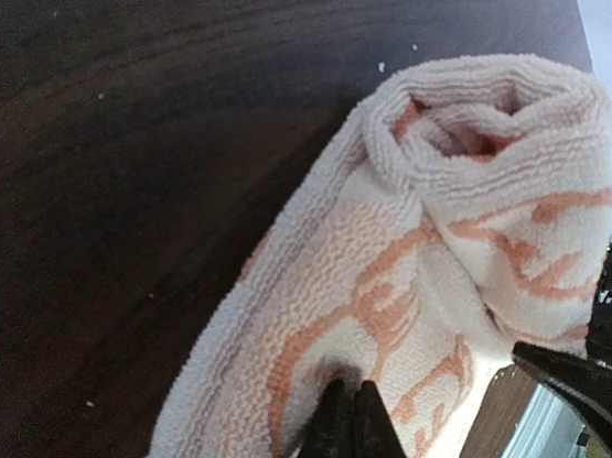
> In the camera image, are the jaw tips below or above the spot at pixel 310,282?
below
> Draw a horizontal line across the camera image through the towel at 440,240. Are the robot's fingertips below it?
yes
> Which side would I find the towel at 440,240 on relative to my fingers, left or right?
right
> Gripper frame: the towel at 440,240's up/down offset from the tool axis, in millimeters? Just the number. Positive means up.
41
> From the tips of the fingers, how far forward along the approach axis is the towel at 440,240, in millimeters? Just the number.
16
